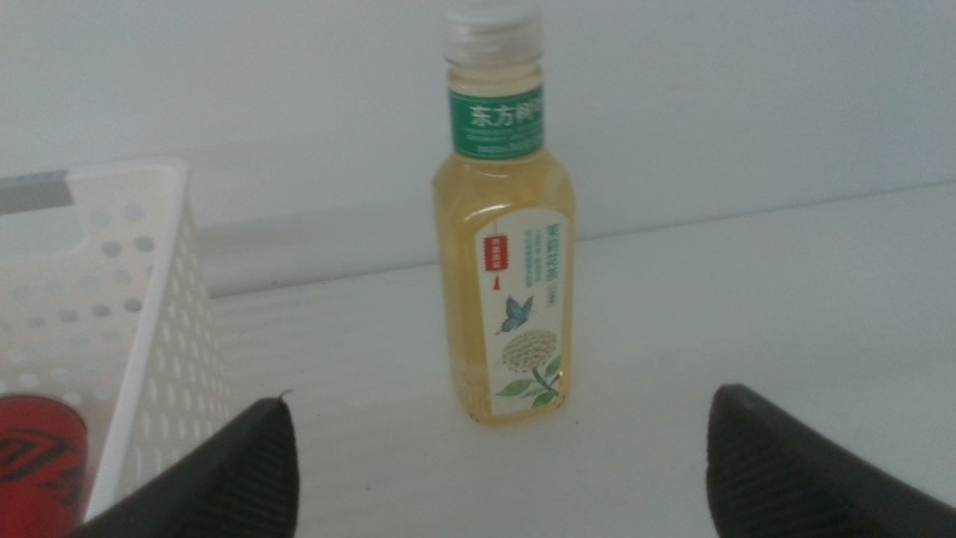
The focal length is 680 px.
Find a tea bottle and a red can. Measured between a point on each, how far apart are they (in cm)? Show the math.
Tea bottle: pixel (508, 224), depth ≈ 28.7 cm
Red can: pixel (36, 447), depth ≈ 30.6 cm
Gap in the image plane ≈ 23.4 cm
Depth gap = 30.6 − 28.7 = 1.9 cm
Distance = √(gap in the image plane² + depth gap²) = √(23.4² + 1.9²) = 23.5 cm
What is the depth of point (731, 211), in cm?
53.7
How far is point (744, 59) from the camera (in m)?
0.466
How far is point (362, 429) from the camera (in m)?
0.373
